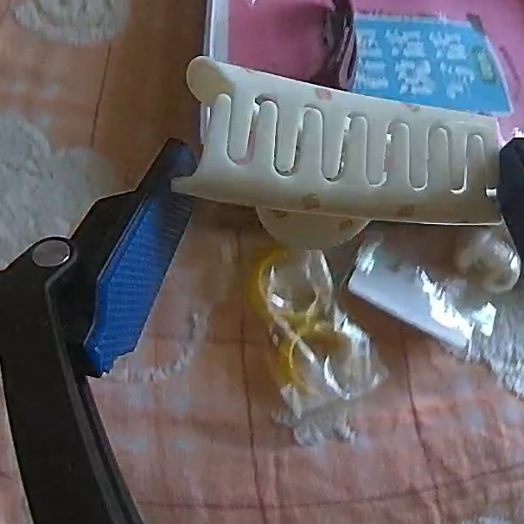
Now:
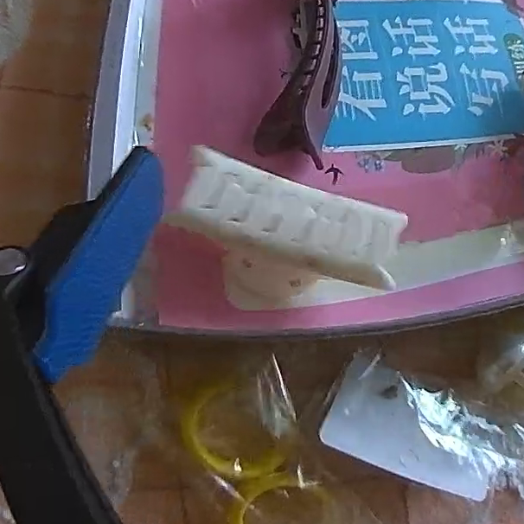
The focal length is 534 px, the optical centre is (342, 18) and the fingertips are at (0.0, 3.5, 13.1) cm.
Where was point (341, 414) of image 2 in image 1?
[362, 274]
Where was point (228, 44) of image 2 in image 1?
[277, 39]
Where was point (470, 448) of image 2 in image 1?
[451, 316]
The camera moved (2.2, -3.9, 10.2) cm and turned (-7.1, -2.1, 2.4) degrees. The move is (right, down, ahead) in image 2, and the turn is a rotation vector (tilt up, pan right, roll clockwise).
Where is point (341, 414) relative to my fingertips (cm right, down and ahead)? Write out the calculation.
Same point in image 1: (362, 274)
Lens distortion: too large to triangulate
Depth ≈ 13.8 cm
Right of the camera ≈ -0.1 cm
Down from the camera ≈ 12.9 cm
Offset = (right, down, depth) − fingertips = (-0.1, 12.9, 13.8) − (0.0, 3.5, 13.1) = (-0.1, 9.4, 0.7) cm
Would the fingertips close on that exact spot? no
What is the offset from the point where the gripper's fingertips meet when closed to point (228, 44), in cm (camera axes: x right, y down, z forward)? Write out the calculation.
Same point in image 1: (277, 39)
Lens distortion: small
Without the rotation = (277, 39) rotated by (7.1, 2.1, -2.4) degrees = (296, -25)
Disparity in y = -25 − 44 = -69 px
Pixels from centre = -25 − 18 = -43 px
Depth = (focal length × move down − pixels from centre × move ahead) / disparity = (534 × (-3.9) − (-43) × 10.2) / (-69) = (-2082.6 − (-438.6)) / (-69) = -1644 / (-69) = 23.8 cm
Right of the camera = (x − centre x) × depth / focal length = (228 − 342) × 23.8 / 534 = -5.1 cm
Down from the camera = (y − centre y) × depth / focal length = (44 − 18) × 23.8 / 534 = 1.2 cm
Offset = (right, down, depth) − fingertips = (-5.1, 1.2, 23.8) − (0.0, 3.5, 13.1) = (-5.1, -2.3, 10.7) cm
Would the fingertips close on that exact spot? no
